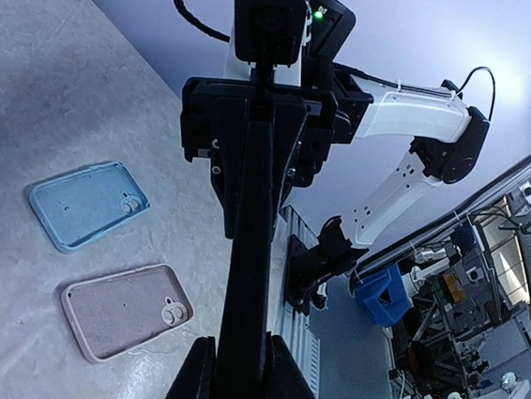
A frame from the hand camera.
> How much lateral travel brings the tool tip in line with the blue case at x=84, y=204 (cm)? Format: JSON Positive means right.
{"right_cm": -16.1}
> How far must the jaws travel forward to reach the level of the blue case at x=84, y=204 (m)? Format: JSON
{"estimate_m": 0.232}
